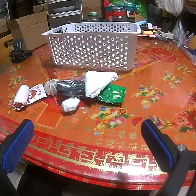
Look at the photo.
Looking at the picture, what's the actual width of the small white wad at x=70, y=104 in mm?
34 mm

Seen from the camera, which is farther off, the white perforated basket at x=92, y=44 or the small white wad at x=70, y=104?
The white perforated basket

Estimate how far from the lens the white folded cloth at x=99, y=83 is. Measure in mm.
273 mm

